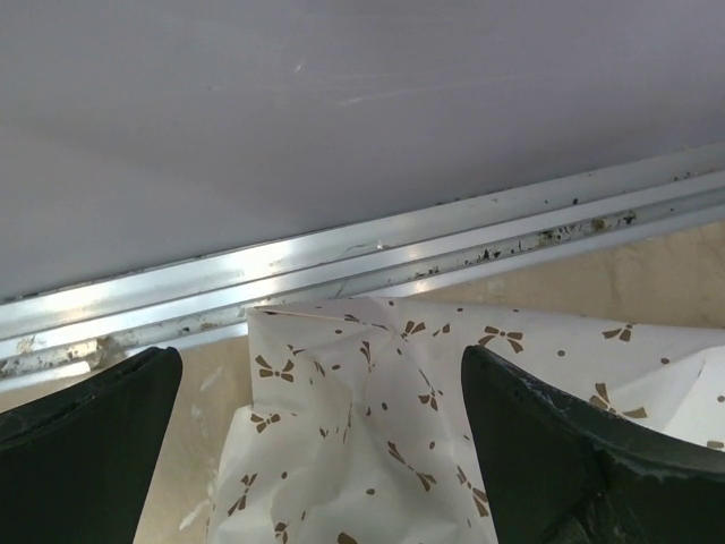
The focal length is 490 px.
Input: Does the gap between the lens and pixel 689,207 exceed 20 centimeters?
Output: Yes
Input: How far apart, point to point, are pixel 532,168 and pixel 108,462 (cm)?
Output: 26.1 centimeters
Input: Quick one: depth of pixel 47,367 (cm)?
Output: 23.7 centimeters
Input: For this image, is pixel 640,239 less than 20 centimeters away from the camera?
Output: No
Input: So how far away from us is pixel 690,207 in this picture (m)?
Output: 0.283 meters
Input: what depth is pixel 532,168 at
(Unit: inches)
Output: 11.3 inches
